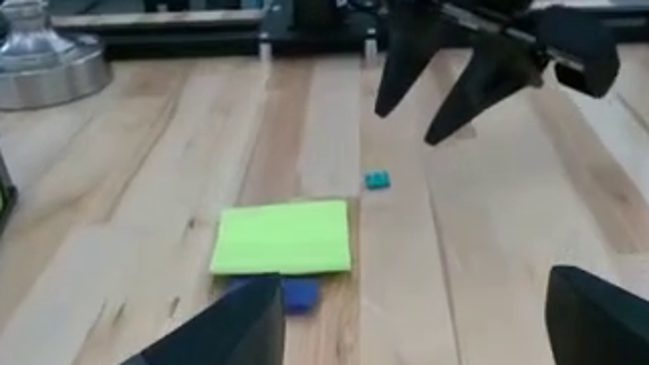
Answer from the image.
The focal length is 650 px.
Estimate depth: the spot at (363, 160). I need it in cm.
around 46.4 centimeters
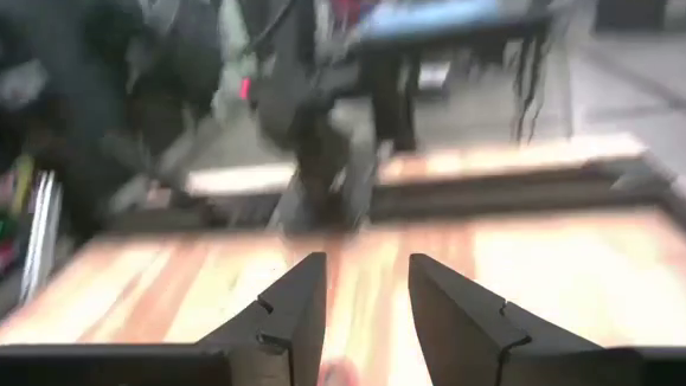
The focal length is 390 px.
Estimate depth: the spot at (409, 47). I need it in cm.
around 79.0 centimeters
